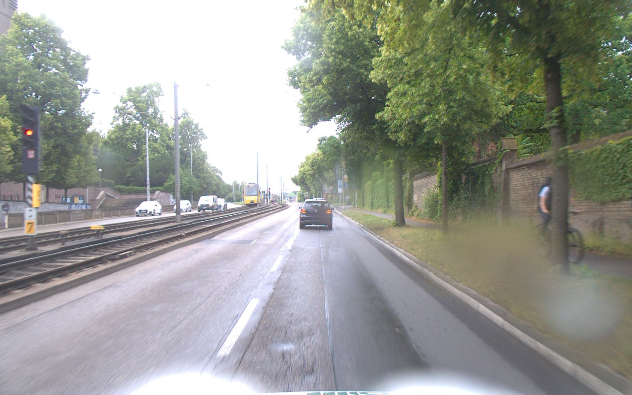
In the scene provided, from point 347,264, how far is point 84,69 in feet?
129

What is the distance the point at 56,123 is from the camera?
138 feet

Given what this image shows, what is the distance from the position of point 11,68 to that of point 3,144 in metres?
9.66

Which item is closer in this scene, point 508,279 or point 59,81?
point 508,279

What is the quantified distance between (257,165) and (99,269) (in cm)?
6174

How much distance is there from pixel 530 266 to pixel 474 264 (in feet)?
3.54

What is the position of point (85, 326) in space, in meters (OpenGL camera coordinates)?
(-2.75, -1.47, -6.19)

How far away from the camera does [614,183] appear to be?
1267cm

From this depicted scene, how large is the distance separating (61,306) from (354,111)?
16.1 m

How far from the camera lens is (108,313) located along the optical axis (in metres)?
6.78

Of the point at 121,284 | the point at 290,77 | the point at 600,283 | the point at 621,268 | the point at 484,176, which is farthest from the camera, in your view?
the point at 290,77

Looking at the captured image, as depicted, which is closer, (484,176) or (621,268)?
(621,268)

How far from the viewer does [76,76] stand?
43375 mm

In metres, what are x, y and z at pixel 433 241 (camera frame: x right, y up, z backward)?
(3.05, -1.23, -14.47)

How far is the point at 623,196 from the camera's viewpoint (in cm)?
1243

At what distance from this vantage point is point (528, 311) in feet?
21.3

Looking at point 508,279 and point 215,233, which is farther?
point 215,233

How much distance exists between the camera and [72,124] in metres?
42.9

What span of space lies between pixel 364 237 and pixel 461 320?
12.8 metres

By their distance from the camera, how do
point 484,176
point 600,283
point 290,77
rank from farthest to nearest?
point 290,77 → point 484,176 → point 600,283

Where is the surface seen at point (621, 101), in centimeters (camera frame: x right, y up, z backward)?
(1866, 546, -3299)

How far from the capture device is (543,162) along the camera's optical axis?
16391mm

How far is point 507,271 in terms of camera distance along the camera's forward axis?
29.6 ft
